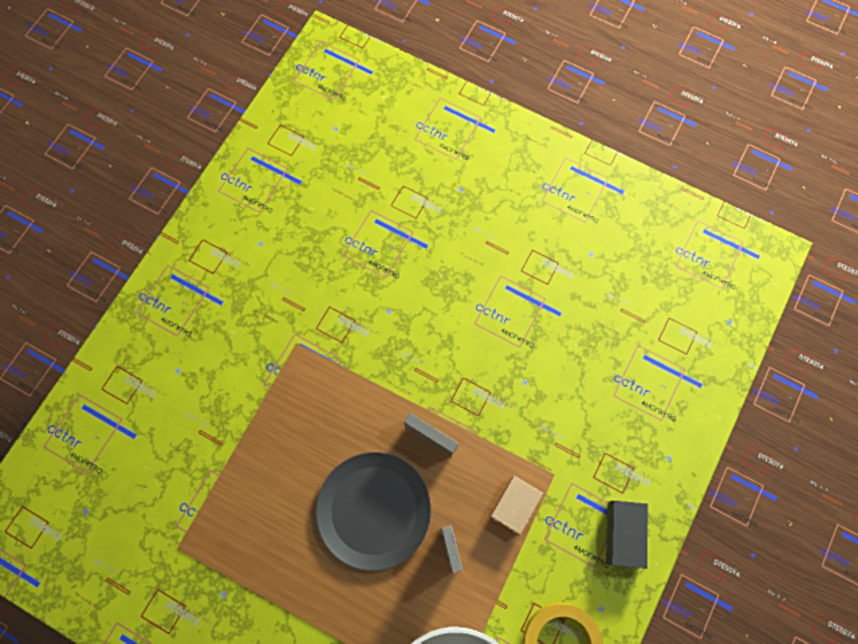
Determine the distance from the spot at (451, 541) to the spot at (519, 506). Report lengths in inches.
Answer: 5.3
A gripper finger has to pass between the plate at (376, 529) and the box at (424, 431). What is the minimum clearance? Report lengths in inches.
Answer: 1.6
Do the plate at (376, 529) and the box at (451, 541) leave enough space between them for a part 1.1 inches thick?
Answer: No
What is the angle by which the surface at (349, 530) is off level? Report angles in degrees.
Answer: 0
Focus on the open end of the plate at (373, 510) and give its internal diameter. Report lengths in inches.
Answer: 6.5
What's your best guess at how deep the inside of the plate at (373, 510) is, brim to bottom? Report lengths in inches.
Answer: 0.4
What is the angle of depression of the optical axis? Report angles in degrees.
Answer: 74
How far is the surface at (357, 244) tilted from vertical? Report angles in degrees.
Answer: 90
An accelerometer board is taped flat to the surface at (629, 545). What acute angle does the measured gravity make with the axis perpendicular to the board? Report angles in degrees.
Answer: 0
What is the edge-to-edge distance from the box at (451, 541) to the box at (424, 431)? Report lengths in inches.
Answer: 3.9
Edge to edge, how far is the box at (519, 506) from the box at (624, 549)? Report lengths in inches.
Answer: 3.9
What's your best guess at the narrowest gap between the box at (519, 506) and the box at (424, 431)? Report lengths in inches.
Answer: 3.6
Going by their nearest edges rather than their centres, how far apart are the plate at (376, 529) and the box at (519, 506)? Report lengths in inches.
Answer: 3.4
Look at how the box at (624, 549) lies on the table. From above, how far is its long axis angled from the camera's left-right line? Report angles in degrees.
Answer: 84
